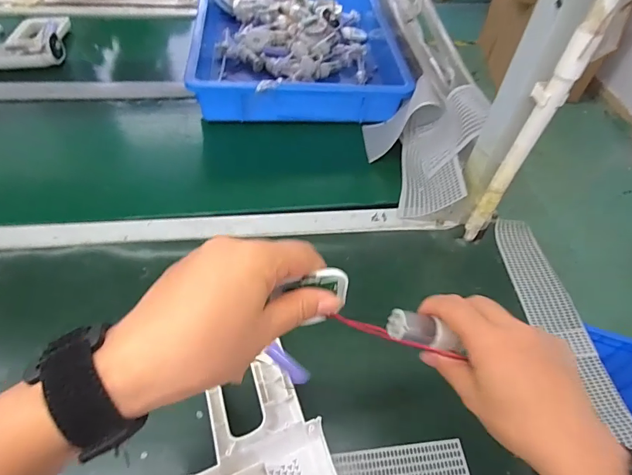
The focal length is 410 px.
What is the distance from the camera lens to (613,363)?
1107 millimetres

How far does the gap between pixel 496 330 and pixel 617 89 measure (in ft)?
7.919

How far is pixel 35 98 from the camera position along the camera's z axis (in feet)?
2.287

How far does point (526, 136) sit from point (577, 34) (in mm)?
108

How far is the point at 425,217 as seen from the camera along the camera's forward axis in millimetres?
594

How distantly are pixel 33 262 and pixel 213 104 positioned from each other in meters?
0.349

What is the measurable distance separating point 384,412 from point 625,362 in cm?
101.0

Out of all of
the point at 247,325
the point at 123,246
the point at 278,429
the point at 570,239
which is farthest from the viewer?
the point at 570,239

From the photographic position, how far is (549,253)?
173.2 centimetres

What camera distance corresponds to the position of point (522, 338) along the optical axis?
0.861 feet

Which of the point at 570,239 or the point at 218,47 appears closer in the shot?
the point at 218,47

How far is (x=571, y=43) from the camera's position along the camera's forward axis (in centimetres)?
37.7

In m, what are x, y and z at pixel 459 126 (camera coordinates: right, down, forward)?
(0.205, -0.158, 0.578)

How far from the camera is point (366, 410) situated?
0.432 m

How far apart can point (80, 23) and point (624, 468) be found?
1.216 m

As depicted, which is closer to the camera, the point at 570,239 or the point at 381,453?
the point at 381,453

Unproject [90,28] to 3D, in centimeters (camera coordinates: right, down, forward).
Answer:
(-54.8, -50.8, 100.6)

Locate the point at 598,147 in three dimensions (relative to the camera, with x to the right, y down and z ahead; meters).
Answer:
(1.325, -0.418, 1.894)

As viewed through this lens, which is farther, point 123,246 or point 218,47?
point 218,47

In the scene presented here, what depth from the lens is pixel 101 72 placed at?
1.089 m

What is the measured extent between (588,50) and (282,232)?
382 mm

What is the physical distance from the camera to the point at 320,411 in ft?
1.394

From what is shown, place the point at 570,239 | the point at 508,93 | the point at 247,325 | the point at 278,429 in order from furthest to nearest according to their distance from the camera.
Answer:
the point at 570,239 > the point at 508,93 > the point at 278,429 > the point at 247,325
